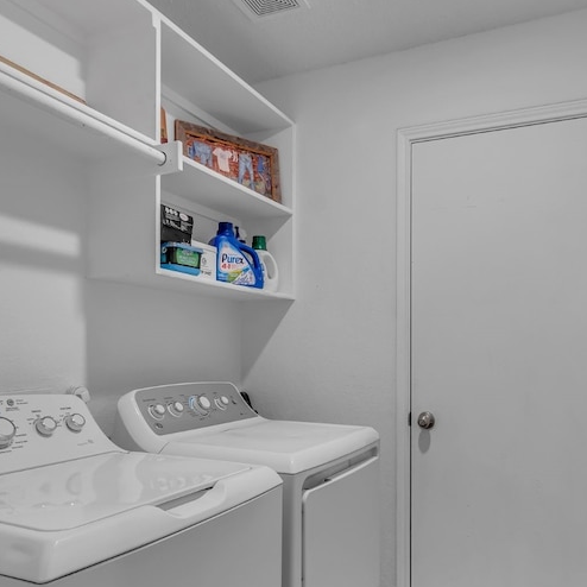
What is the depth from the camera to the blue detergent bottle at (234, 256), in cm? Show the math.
Opposite edges: (231, 222), (241, 287)
Real span across the view ≈ 24.8 cm
Span in pixels = √((241 − 231)² + (287 − 222)²) = 66 px
Focal length ≈ 590 px
Distance = focal length × real span / span in pixels = 590 × 24.8 / 66 = 221.7 cm
